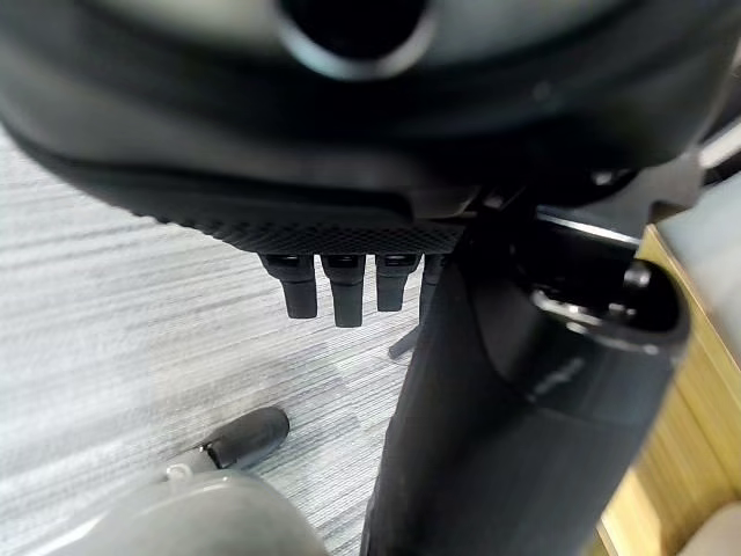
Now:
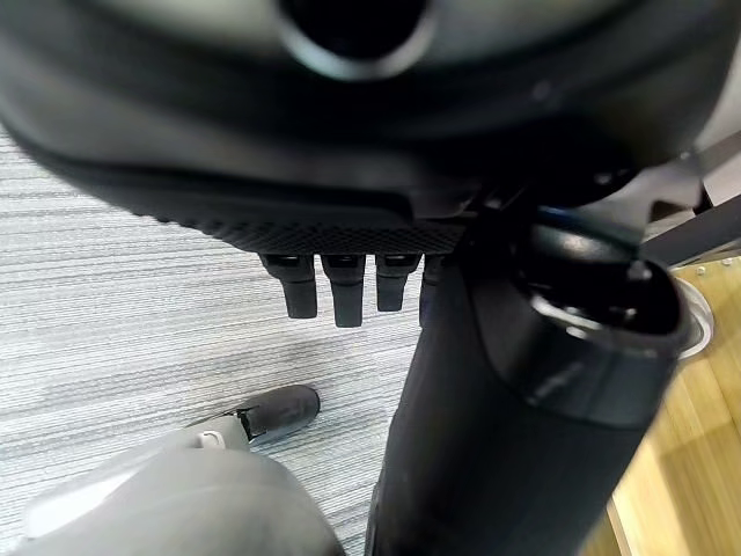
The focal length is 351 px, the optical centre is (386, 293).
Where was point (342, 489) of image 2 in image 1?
[324, 501]
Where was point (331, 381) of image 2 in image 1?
[299, 398]
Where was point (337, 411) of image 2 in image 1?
[308, 426]
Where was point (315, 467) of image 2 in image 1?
[294, 485]
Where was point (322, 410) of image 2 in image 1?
[292, 428]
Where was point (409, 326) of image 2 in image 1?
[367, 330]
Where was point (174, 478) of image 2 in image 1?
[139, 501]
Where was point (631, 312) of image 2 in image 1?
on the gripper
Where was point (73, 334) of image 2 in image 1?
[15, 395]
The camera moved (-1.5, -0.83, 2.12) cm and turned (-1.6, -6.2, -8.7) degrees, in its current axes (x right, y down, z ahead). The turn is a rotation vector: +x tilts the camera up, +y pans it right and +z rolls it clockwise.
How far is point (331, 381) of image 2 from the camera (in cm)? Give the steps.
In image 1: (299, 398)
Lens distortion: small
Corrected for the turn = (299, 398) rotated by (1.6, 6.2, 8.7) degrees = (325, 374)
Disparity in y = 374 - 381 = -7 px, too small to triangulate
Estimated depth: about 56.4 cm
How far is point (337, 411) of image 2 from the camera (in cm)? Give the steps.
In image 1: (308, 426)
Lens distortion: small
Corrected for the turn = (308, 426) rotated by (1.6, 6.2, 8.7) degrees = (330, 402)
Disparity in y = 402 - 411 = -9 px, too small to triangulate
Estimated depth: about 56.0 cm
